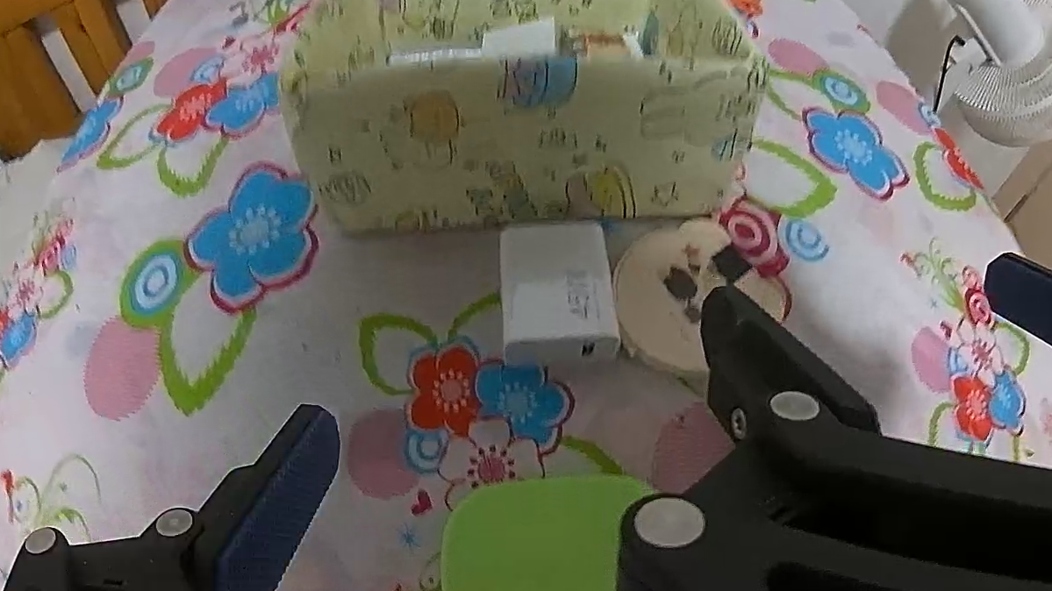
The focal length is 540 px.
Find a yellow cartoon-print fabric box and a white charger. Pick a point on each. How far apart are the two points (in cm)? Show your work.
Yellow cartoon-print fabric box: pixel (436, 144), depth ≈ 20.8 cm
White charger: pixel (558, 290), depth ≈ 21.9 cm
Difference across the image ≈ 7.6 cm
Depth difference = 21.9 − 20.8 = 1.1 cm
Distance = √(difference across the image² + depth difference²) = √(7.6² + 1.1²) = 7.7 cm
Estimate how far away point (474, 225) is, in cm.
26.5
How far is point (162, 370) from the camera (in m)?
0.215
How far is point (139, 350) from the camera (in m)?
0.219
